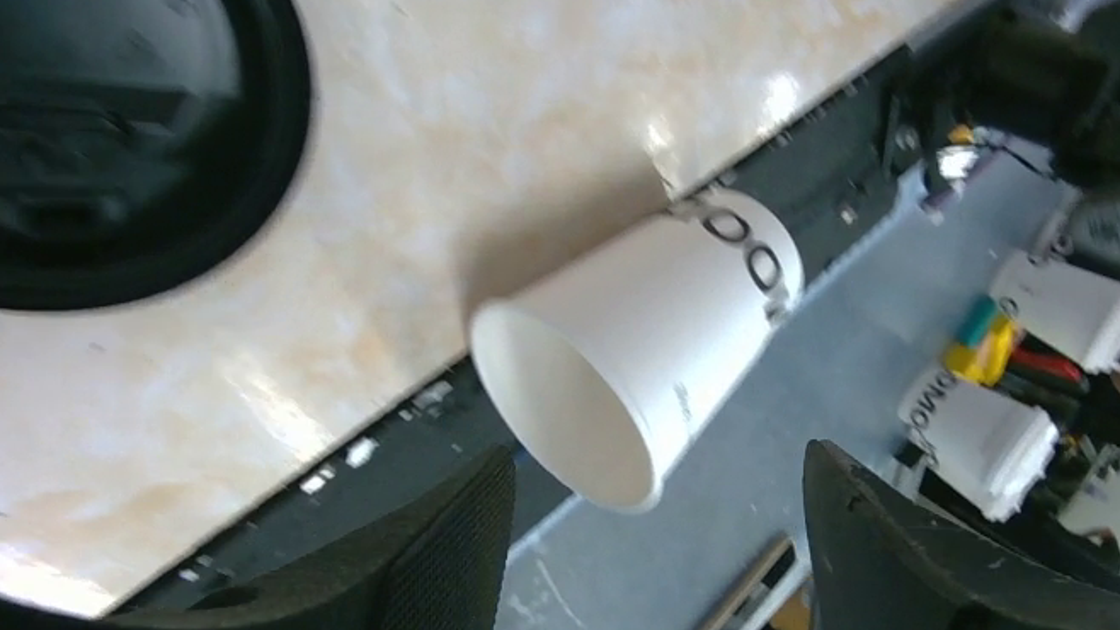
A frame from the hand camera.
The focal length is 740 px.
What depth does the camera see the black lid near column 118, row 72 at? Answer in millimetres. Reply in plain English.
From where the picture was taken, the black lid near column 118, row 72 is about 151 millimetres away.
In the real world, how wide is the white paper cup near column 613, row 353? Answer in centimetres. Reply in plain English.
A grasp on the white paper cup near column 613, row 353 requires a jaw opening of about 7.1 centimetres.
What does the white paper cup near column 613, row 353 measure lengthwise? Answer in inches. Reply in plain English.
Lengthwise, the white paper cup near column 613, row 353 comes in at around 5.0 inches.
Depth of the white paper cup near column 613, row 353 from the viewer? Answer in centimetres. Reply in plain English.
The range from the camera to the white paper cup near column 613, row 353 is 22.2 centimetres.
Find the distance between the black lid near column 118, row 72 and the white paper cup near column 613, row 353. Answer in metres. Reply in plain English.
Going straight from the black lid near column 118, row 72 to the white paper cup near column 613, row 353 covers 0.134 metres.
